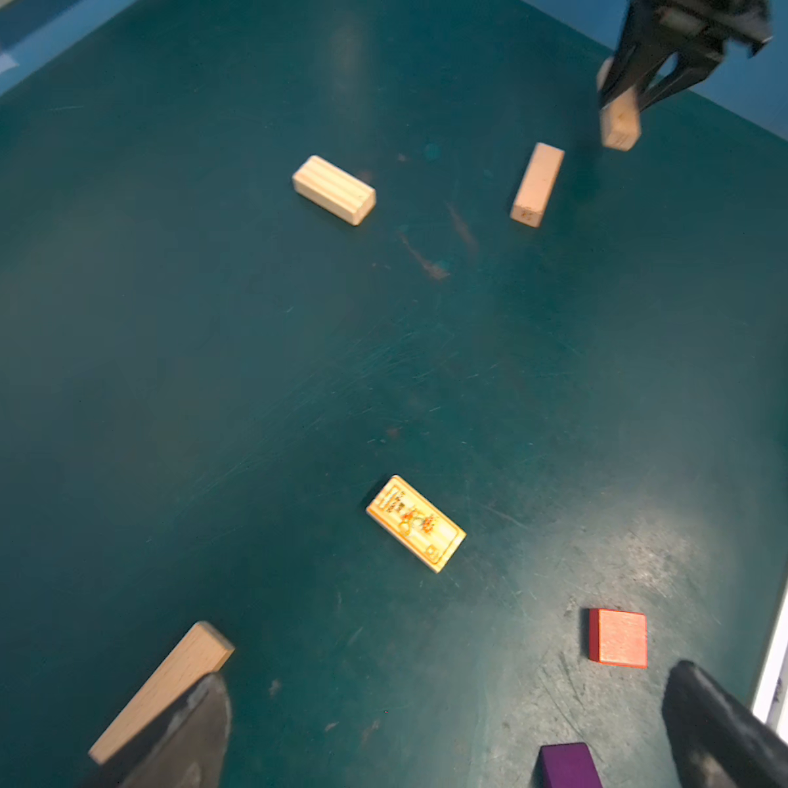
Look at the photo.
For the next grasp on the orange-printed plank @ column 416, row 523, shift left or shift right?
Left.

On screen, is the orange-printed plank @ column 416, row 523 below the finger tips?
No.

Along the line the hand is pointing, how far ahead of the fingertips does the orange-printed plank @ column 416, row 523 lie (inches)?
6.6 inches.

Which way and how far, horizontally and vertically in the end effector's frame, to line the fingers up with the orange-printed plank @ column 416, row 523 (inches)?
Left: 0.5 inches / down: 3.4 inches.

